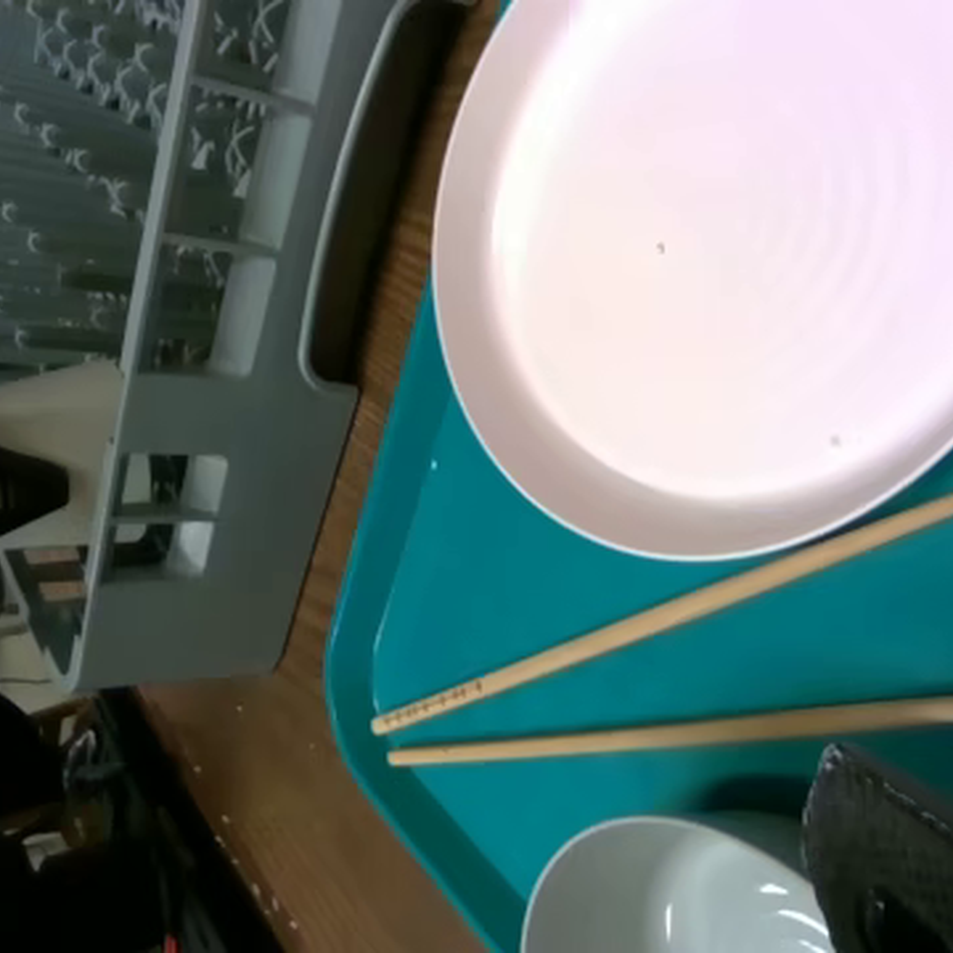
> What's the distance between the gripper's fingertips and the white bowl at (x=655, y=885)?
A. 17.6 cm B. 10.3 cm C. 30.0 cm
A
